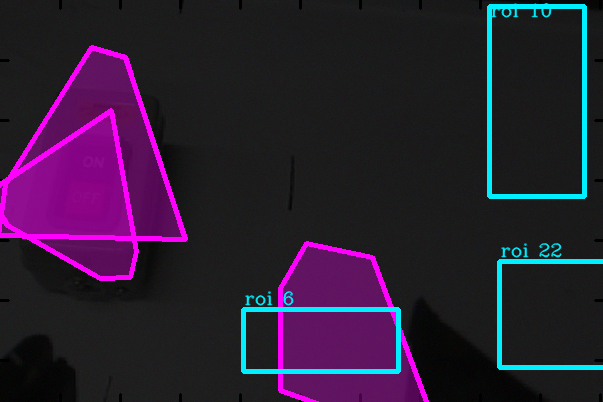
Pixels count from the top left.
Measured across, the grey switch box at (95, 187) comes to 2.4 in.
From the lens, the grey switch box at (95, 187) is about 12.7 in away.
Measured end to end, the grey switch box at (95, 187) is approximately 4.1 in.
